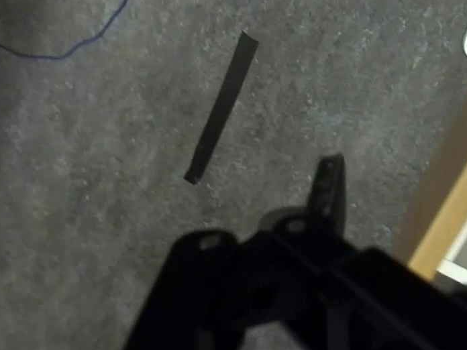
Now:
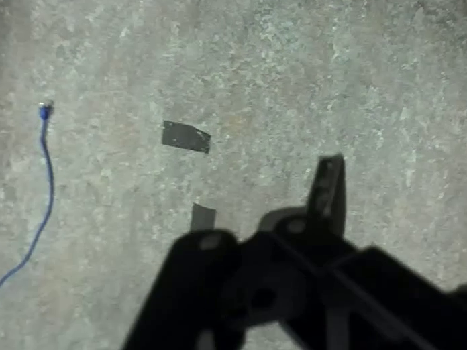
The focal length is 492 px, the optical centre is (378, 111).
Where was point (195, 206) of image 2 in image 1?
[243, 34]
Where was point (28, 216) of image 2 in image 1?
[106, 1]
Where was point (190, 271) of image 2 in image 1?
on the gripper
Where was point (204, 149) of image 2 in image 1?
out of view
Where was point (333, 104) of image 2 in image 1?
out of view
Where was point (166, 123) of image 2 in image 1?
out of view
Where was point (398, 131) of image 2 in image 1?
[418, 24]
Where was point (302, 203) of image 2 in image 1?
[327, 57]
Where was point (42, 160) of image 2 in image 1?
out of view
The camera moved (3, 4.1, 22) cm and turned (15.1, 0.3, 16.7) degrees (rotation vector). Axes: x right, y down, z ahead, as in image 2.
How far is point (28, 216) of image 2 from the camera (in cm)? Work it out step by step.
In image 1: (106, 1)
Lens distortion: small
Corrected for the turn = (106, 1) rotated by (-15.1, -0.3, -16.7) degrees = (102, 213)
Parallax in x = 102 - 28 = 74 px
Pixels from centre = 102 - 378 = -276 px
Depth = (focal length * move right - pixels from centre * move ahead) / parallax = (492 * 3 - (-276) * 22) / 74 = (1476 - (-6072)) / 74 = 7548 / 74 = 102.0 cm
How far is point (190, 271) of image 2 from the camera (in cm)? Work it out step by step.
In image 1: it moves with the camera, so can't triangulate
Depth: about 9.8 cm
